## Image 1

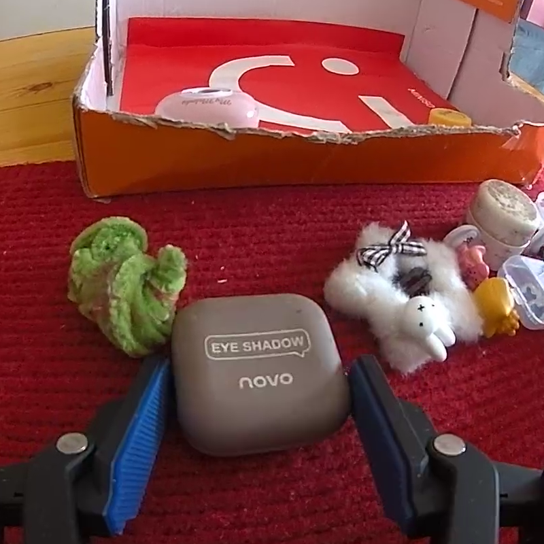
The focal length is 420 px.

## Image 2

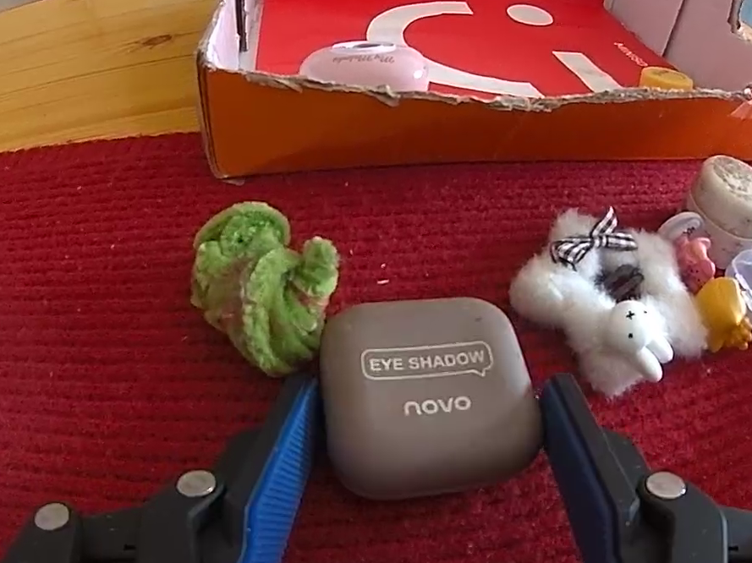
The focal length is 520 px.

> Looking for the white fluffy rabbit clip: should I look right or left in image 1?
right
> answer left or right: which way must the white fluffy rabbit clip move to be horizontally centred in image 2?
left
